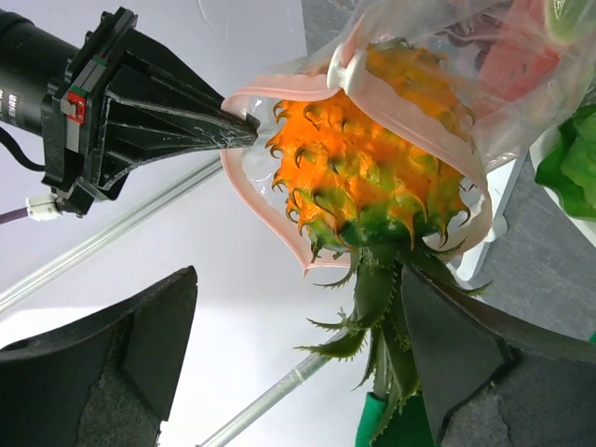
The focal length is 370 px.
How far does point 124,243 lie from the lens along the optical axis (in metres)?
0.88

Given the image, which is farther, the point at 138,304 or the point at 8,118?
the point at 8,118

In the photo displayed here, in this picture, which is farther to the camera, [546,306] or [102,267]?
[102,267]

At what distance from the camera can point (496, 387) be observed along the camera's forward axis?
0.246 ft

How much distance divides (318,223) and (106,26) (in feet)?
0.52

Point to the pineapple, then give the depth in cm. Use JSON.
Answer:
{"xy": [372, 168], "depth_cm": 14.9}

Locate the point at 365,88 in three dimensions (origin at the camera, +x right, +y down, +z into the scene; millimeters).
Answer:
(24, -52, 140)

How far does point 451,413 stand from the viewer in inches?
3.86

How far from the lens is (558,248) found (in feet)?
1.50

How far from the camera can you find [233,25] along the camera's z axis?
25.71 inches

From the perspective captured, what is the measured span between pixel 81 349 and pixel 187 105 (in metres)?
0.16

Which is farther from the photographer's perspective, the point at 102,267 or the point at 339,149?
the point at 102,267

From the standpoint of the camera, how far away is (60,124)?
0.19 m

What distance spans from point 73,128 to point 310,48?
25.04 inches

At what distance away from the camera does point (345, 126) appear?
0.501 feet

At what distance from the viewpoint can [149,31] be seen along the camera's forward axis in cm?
57.5

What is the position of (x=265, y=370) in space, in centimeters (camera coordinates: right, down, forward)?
(-7.7, 29.8, 74.8)

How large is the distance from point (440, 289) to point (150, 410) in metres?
0.09
